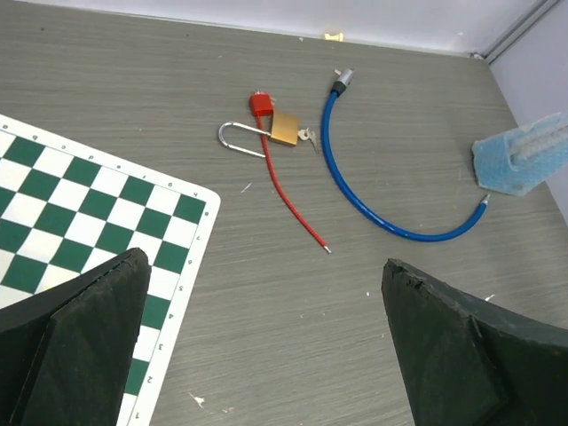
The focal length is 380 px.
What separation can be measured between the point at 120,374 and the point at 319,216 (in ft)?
1.650

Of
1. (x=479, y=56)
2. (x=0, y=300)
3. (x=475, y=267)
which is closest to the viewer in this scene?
(x=0, y=300)

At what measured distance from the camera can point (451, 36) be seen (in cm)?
89.4

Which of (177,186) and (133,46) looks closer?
(177,186)

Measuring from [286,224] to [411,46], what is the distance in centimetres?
58.1

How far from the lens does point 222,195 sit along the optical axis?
0.558m

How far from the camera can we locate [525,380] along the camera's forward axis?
2.42 inches

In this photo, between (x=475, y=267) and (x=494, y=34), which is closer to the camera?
(x=475, y=267)

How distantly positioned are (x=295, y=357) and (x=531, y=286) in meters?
0.476

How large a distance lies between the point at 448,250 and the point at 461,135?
0.919ft

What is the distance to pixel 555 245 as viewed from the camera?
763 millimetres

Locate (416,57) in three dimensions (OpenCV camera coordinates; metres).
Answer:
(0.296, -0.348, 0.860)

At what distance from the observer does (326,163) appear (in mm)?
647

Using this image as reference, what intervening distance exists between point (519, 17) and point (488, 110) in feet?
0.764

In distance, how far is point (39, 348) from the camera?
7.3 cm

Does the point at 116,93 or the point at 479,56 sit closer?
the point at 116,93

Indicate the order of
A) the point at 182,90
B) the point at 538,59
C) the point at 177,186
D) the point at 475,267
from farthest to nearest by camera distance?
the point at 538,59 → the point at 475,267 → the point at 182,90 → the point at 177,186

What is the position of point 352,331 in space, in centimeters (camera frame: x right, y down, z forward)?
(9.7, 16.8, 54.3)

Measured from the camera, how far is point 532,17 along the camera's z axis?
868 millimetres

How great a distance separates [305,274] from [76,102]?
1.345ft

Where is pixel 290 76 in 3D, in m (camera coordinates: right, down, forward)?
(0.012, -0.249, 0.702)

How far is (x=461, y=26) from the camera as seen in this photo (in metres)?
0.871

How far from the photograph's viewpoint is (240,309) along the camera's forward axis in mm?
501
